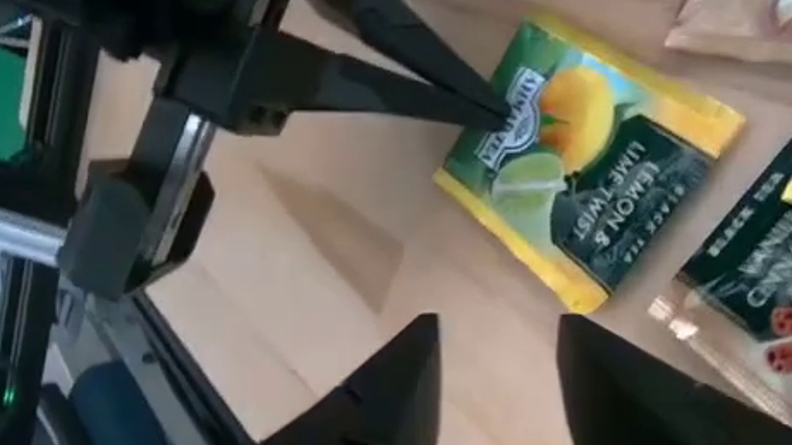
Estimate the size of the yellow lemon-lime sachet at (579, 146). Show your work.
True size ≈ 6.4 cm
Endpoints: (507, 243), (640, 65)
Size in pixels = sqrt((640 - 507)^2 + (243 - 65)^2) = 222 px
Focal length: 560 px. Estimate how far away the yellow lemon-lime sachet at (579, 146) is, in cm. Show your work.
Distance from the camera = focal length * true size / size in pixels = 560 * 6.4 / 222 = 16.1 cm
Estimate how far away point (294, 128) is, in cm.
25.3
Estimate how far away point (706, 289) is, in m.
0.136
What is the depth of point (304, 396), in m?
0.246
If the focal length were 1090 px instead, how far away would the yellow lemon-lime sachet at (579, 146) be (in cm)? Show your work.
Distance from the camera = focal length * true size / size in pixels = 1090 * 6.4 / 222 = 31.4 cm
